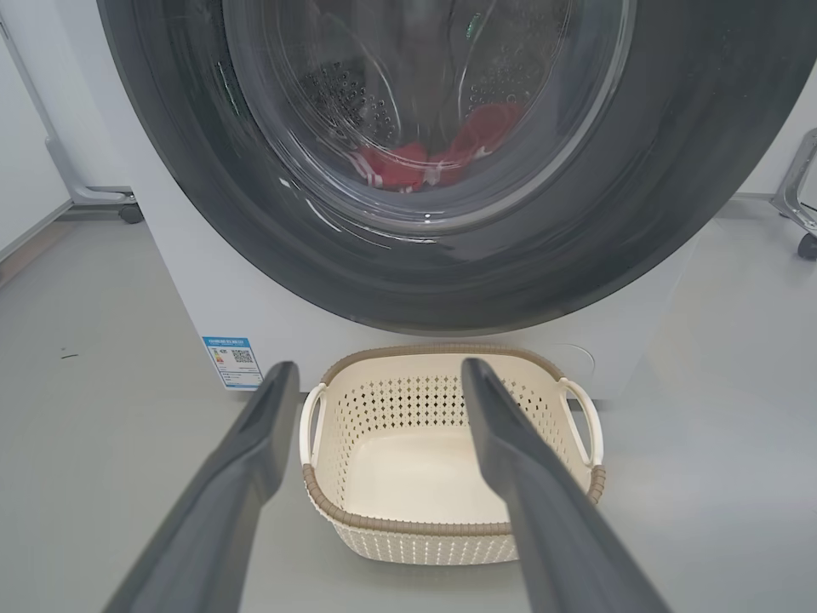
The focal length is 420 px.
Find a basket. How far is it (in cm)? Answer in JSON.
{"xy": [402, 495], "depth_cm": 49.0}
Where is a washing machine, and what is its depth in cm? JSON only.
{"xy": [436, 171], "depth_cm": 41.4}
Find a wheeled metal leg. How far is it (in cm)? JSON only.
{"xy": [814, 243], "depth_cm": 81.1}
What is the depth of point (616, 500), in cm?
48.5
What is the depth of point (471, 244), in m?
0.393
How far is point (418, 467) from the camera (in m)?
0.516
